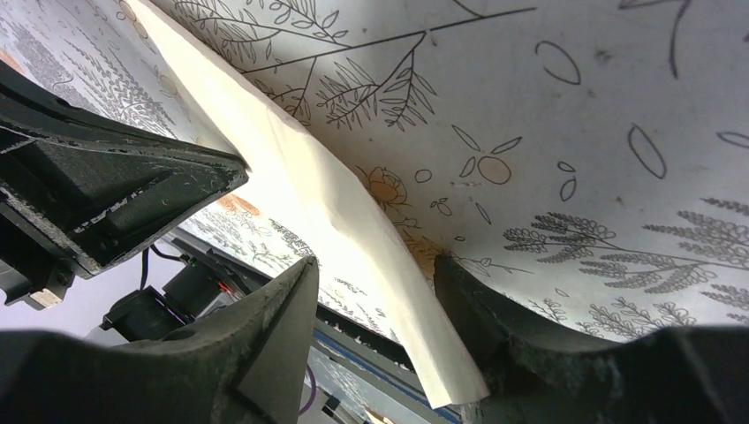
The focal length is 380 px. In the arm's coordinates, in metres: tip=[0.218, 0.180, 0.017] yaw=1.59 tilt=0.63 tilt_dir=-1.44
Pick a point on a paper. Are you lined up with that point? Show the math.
Paper: pixel (303, 187)
Spot straight below the gripper: (398, 235)
Offset right in the picture ≈ -0.044 m
Offset up in the picture ≈ 0.007 m
Picture right, in the arm's axes = (cos(yaw), sin(yaw)) = (cos(1.59), sin(1.59)) = (-0.019, 1.000)
Picture up, in the arm's axes = (-sin(yaw), cos(yaw)) = (-1.000, -0.019)
Move = offset right * picture right + offset up * picture up = -0.044 * (-0.019, 1.000) + 0.007 * (-1.000, -0.019) = (-0.006, -0.044) m
New position = tip + move = (0.218, 0.180) + (-0.006, -0.044) = (0.212, 0.136) m
Length of the move = sqrt((-0.006)^2 + (-0.044)^2) = 0.044 m
Lined up (within 0.02 m)? 0.044 >= 0.02, so no
